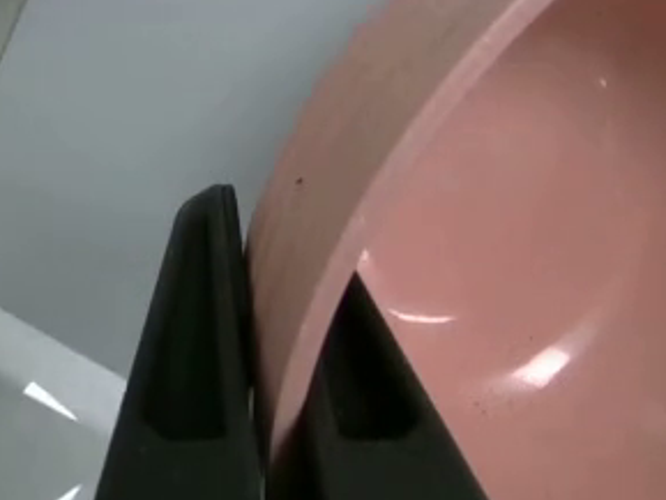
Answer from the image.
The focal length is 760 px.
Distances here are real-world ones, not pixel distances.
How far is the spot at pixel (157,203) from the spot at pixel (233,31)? 20.2 cm
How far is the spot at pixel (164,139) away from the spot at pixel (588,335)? 49.6 cm
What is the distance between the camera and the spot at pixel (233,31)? 54.5 cm
